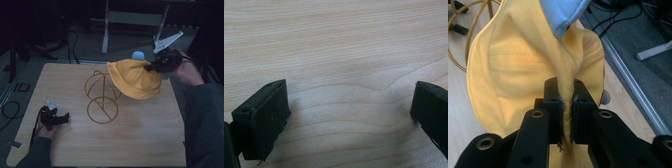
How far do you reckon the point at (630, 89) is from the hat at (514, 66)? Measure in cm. As the crow flies, the point at (630, 89) to the hat at (514, 66) is 129.3 cm.
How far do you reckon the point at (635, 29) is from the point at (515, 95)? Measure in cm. As the crow flies, the point at (635, 29) to the point at (515, 95) is 170.8 cm.
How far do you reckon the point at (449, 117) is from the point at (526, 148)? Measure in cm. As the crow flies, the point at (449, 117) to the point at (526, 148) is 38.1 cm.
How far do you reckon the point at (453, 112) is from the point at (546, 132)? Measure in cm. As the crow flies, the point at (453, 112) to the point at (546, 132) is 37.8 cm.
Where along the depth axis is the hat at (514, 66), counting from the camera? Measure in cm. From the viewpoint of this photo, the hat at (514, 66) is 12.8 cm away.
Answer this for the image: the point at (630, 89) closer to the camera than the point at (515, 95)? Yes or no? No
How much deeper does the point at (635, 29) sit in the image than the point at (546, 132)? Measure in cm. Seen from the camera, the point at (635, 29) lies further off than the point at (546, 132) by about 149.5 cm.
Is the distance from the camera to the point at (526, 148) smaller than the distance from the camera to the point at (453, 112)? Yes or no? Yes
